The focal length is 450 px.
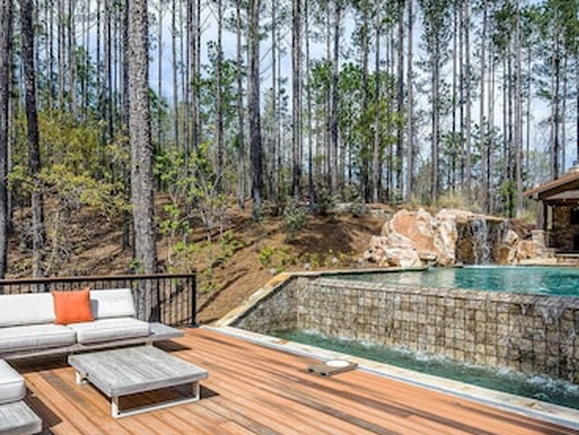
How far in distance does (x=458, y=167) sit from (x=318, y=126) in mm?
10326

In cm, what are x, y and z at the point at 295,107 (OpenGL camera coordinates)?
(17, 393, -1685)

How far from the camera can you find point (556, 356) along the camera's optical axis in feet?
18.8

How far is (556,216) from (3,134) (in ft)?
64.2

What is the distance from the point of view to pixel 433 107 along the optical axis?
20.0m

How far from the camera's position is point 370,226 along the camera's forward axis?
15.1m

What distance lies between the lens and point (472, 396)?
344 cm

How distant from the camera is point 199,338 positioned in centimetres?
566

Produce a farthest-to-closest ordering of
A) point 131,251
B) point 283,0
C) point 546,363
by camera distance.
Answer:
1. point 283,0
2. point 131,251
3. point 546,363

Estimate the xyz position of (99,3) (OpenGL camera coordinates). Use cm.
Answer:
(-837, 932, -2028)

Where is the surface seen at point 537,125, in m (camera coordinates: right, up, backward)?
(15.14, 5.54, -28.92)

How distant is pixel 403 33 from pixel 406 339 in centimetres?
1580

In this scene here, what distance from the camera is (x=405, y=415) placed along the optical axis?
314 centimetres

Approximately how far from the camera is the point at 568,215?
1920 cm

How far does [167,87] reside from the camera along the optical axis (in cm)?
2722

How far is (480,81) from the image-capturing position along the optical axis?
21.4 m

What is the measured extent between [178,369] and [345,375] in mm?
1533

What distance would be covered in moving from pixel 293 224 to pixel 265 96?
18526mm

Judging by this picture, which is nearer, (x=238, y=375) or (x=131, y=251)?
(x=238, y=375)

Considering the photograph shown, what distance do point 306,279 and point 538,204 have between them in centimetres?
1107

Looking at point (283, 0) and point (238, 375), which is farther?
point (283, 0)

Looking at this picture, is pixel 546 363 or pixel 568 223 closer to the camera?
pixel 546 363

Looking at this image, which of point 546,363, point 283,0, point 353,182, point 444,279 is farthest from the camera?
point 353,182
